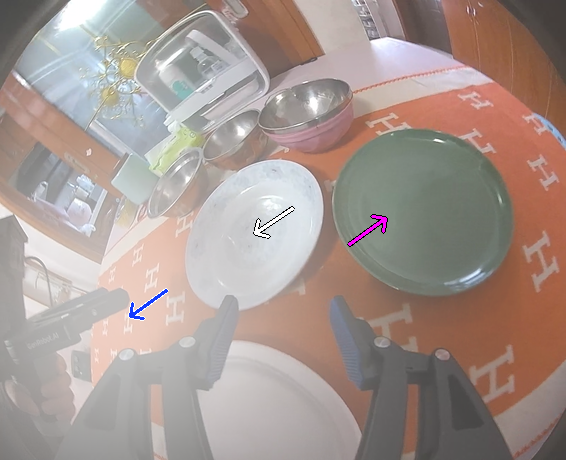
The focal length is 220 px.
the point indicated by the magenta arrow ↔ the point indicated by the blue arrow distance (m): 0.45
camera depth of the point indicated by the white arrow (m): 0.24
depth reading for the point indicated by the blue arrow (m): 0.33
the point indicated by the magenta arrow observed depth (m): 0.18
